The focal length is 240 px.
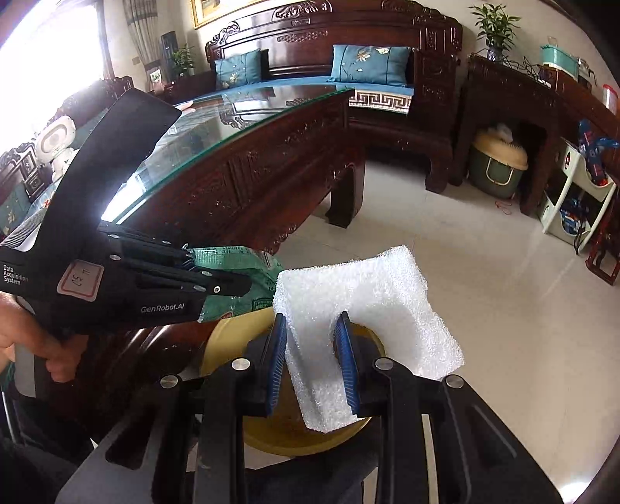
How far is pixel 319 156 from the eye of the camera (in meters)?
0.55

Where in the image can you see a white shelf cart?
[569,201]

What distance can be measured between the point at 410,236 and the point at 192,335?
80.7cm

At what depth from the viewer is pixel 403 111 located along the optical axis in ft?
2.68

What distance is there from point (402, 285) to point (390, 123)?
1042 millimetres

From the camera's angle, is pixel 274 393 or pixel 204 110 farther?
pixel 204 110

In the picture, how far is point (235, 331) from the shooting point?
40.6 cm

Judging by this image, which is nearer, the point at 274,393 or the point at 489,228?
the point at 274,393

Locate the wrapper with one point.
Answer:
(238,268)

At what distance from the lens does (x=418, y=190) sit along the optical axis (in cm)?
104.9

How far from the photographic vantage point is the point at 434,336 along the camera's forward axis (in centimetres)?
12.6

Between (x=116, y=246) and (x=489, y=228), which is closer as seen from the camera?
(x=116, y=246)

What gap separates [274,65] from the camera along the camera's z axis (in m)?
1.41

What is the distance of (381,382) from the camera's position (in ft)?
0.23

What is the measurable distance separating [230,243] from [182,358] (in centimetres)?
21.1

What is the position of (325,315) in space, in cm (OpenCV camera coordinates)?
(0.9, 2.8, 11.9)

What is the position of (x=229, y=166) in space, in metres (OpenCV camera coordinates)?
(-0.120, -0.144, 0.329)

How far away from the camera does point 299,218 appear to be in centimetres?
52.0

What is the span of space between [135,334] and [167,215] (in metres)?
0.17
